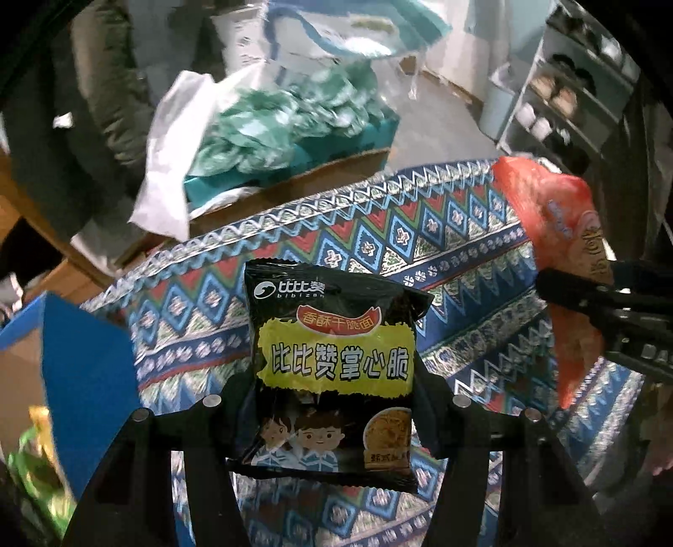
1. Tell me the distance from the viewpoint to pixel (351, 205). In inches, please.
approximately 9.1 in
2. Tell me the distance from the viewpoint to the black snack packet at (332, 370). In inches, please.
approximately 3.4 in
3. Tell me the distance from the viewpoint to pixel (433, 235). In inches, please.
approximately 9.4 in
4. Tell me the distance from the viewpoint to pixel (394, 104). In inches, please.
approximately 12.1 in
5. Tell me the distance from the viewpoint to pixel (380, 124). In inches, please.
approximately 13.2 in
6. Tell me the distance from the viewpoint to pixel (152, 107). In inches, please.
approximately 9.2 in
